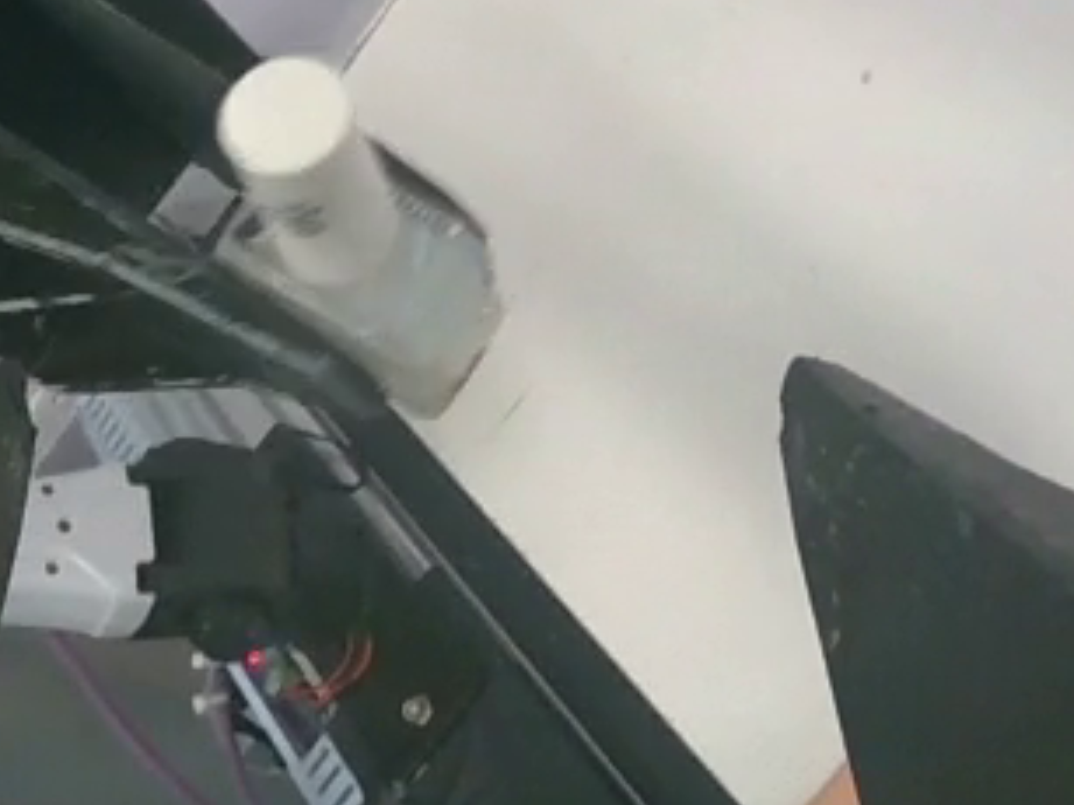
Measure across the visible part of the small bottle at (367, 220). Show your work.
True span ≈ 2.4 cm
Edges: (284, 299), (417, 175)
Span in the image = √((417 − 284)² + (299 − 175)²) = 182 px
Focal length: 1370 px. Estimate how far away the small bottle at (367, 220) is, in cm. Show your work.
Depth = focal length × true span / span in the image = 1370 × 2.4 / 182 = 18.1 cm
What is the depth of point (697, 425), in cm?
60.9
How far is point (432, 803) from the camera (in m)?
0.623
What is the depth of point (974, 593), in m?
0.099
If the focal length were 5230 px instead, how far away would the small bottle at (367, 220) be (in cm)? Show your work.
Depth = focal length × true span / span in the image = 5230 × 2.4 / 182 = 69.0 cm
